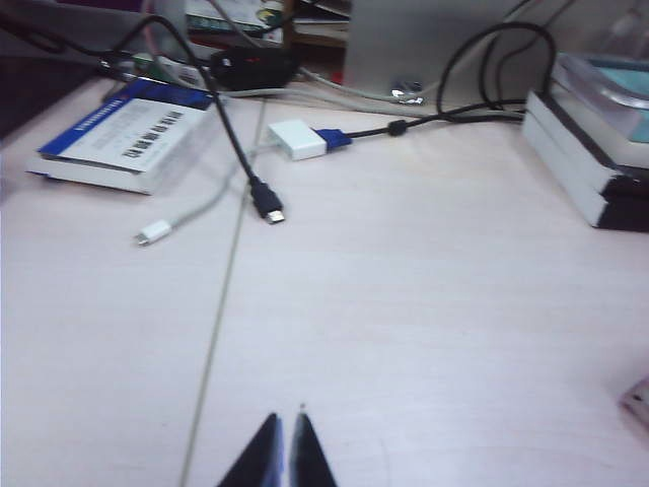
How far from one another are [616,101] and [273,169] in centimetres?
32.4

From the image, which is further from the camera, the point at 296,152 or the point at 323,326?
the point at 296,152

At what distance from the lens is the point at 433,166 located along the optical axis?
489mm

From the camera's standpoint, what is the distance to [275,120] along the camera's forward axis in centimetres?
53.2

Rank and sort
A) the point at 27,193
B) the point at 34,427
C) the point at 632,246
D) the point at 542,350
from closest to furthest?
1. the point at 34,427
2. the point at 542,350
3. the point at 27,193
4. the point at 632,246

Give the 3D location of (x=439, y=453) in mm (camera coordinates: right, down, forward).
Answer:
(56, 109, 242)

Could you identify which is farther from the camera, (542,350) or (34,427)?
(542,350)

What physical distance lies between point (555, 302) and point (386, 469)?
0.627 ft

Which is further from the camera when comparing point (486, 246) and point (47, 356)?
point (486, 246)

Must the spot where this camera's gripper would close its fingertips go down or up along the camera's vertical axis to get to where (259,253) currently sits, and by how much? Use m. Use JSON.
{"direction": "up", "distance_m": 0.032}

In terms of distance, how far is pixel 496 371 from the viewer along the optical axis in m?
0.288

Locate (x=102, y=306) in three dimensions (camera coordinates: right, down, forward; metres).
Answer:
(-0.145, 0.039, 0.291)

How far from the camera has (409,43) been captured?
578mm

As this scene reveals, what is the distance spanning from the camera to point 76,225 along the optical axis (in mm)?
349

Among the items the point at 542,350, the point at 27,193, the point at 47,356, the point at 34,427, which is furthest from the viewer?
the point at 27,193

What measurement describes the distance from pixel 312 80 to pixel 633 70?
38.0 centimetres

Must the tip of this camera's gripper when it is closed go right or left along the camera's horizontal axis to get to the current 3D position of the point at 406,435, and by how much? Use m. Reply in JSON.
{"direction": "right", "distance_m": 0.048}

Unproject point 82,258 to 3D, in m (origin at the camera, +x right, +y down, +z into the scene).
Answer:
(-0.174, 0.009, 0.322)

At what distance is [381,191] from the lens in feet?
1.441

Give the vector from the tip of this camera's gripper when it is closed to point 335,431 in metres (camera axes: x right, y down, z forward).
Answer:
(0.010, 0.061, 0.149)

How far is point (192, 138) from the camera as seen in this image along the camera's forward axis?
444 millimetres

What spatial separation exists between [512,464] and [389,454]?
0.213 feet

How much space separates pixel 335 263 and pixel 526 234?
0.597ft

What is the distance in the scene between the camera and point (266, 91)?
56.3 centimetres

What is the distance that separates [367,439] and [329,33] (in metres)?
0.533

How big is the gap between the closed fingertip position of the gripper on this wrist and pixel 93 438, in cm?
17.9

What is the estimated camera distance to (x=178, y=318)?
11.46 inches
